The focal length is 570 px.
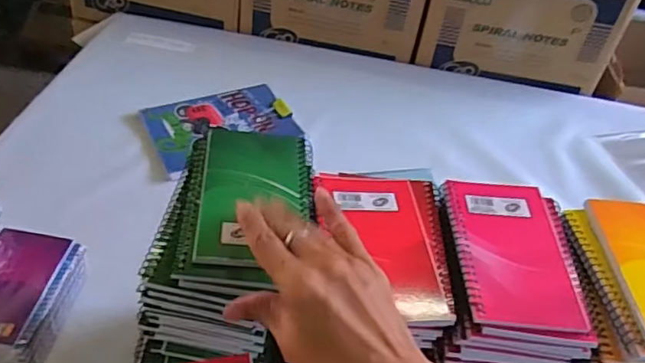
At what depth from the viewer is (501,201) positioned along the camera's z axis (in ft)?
1.520

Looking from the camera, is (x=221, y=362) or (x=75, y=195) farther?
(x=75, y=195)

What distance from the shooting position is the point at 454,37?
3.470 feet

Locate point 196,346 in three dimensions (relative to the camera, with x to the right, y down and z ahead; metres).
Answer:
(-0.097, 0.126, 0.438)

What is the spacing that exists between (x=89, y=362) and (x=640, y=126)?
0.965 m

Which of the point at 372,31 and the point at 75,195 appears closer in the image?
the point at 75,195

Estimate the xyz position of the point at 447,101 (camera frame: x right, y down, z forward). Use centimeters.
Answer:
(22.6, -14.5, 102.0)

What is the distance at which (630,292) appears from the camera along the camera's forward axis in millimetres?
417

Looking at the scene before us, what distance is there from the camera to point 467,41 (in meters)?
1.059

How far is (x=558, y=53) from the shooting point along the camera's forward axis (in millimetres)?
1043

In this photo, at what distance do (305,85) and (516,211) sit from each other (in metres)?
0.592

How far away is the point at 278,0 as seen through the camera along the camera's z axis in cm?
105.8

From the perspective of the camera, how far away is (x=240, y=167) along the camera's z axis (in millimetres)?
438

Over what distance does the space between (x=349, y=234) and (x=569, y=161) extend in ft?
2.289

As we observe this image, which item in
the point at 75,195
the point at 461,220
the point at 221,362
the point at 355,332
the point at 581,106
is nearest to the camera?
the point at 355,332

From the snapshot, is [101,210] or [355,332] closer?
[355,332]

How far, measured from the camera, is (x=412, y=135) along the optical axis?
94.2cm

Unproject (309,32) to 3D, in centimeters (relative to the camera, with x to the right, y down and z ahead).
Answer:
(-2.5, -29.1, 109.1)

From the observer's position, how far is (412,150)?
921mm

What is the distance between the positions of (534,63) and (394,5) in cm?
28.7

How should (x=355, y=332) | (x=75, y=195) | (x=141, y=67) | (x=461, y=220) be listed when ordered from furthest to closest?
1. (x=141, y=67)
2. (x=75, y=195)
3. (x=461, y=220)
4. (x=355, y=332)

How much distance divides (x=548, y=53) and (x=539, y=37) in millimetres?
36

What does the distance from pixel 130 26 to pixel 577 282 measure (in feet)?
3.133
